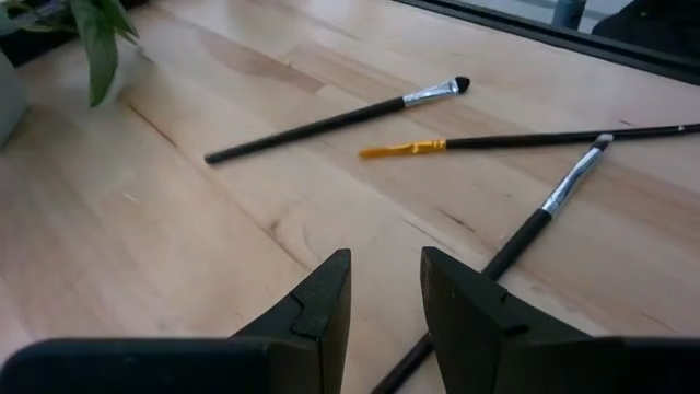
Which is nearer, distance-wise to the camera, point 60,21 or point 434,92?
point 434,92

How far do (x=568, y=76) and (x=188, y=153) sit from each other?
0.21 m

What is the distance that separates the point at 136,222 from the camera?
0.540 feet

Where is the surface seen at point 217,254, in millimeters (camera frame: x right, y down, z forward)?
(-57, 23, 149)

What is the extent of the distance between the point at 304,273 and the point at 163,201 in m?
0.08

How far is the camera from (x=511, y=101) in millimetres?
182

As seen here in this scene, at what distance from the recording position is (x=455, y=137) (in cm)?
17.2

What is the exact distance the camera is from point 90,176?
0.19 m

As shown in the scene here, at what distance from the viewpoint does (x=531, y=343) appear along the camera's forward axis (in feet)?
0.18

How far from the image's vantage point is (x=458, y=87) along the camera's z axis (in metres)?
0.19

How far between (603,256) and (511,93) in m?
0.10

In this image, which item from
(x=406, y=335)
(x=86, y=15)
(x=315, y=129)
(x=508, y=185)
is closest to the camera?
(x=406, y=335)

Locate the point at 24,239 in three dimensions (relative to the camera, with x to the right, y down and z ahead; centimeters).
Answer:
(-15.7, 1.9, 16.7)

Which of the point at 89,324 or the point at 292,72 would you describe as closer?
the point at 89,324

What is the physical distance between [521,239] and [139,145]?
0.20 metres

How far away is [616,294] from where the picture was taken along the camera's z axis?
0.12 meters

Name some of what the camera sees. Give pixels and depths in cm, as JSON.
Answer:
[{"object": "black brush", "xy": [330, 123], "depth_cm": 18.5}]

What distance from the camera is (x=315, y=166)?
172 mm
